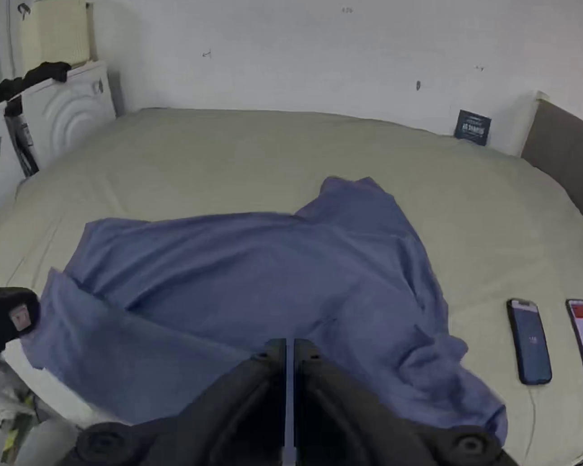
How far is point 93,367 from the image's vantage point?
0.22 metres

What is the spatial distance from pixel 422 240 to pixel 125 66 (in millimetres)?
1662

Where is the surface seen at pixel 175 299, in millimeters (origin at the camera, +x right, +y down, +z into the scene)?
(-156, 89, 313)

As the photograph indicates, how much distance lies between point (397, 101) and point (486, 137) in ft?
1.58

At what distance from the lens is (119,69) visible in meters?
1.07

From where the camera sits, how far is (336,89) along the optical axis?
989 mm

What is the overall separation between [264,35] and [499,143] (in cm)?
120.2

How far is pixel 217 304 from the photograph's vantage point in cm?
31.2

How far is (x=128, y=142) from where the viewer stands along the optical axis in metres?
0.75

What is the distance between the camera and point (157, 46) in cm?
97.3

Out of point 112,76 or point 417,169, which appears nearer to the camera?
point 417,169

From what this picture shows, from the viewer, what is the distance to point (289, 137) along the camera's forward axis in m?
0.75

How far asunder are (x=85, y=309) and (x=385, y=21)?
1258mm

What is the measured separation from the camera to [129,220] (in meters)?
0.43

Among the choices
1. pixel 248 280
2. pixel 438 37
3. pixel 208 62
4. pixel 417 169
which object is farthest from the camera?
pixel 208 62

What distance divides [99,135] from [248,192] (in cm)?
90.2

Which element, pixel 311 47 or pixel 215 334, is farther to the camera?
pixel 311 47

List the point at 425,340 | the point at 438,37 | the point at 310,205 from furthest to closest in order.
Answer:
the point at 438,37 > the point at 310,205 > the point at 425,340

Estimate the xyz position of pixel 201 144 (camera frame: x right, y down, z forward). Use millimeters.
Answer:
(-268, -264, 705)

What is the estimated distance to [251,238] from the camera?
390 millimetres

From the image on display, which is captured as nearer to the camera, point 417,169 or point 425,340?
point 425,340

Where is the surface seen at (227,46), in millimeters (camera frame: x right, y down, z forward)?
(-293, -850, 944)

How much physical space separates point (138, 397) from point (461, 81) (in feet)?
4.46
